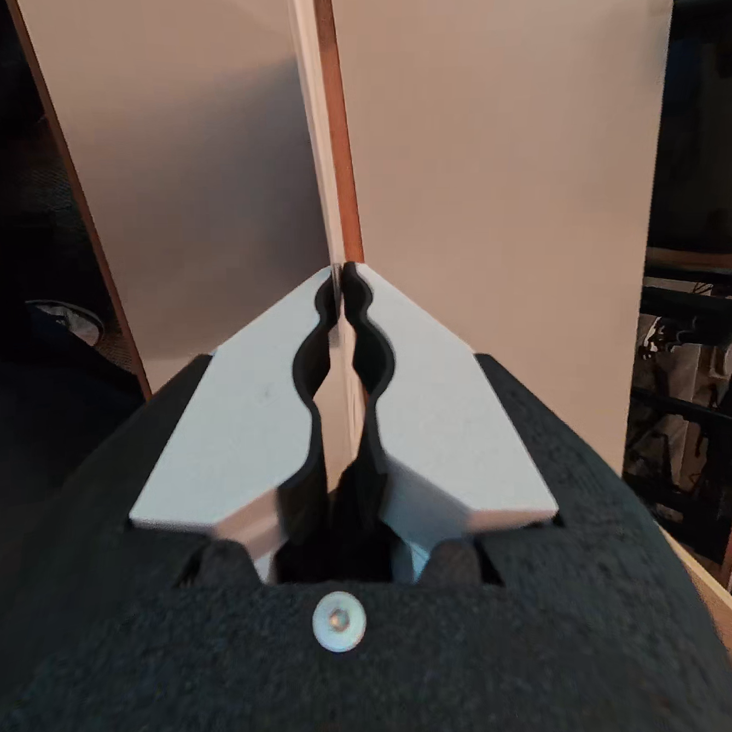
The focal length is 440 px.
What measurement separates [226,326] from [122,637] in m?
0.25

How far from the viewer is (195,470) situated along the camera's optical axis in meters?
0.07

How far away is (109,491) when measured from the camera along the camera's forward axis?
6.8cm

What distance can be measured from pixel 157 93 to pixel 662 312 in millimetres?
1074

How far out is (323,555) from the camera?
36.5 cm

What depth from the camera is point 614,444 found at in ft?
2.80

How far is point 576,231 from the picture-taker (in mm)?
554

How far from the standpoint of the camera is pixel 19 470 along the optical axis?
1.082ft

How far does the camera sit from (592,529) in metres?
0.07

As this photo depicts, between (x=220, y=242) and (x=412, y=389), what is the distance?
0.22 metres

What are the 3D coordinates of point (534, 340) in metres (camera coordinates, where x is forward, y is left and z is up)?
(0.560, -0.208, 0.037)

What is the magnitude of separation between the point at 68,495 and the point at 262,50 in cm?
27.7

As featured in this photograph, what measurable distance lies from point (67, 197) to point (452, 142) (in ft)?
2.38

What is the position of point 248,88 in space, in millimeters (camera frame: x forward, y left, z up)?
(247, 73, 170)

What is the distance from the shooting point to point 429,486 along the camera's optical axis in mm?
71

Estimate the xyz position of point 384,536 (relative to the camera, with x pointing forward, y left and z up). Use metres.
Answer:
(0.373, -0.013, -0.133)

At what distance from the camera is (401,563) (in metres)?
0.33

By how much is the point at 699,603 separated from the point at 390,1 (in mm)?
373
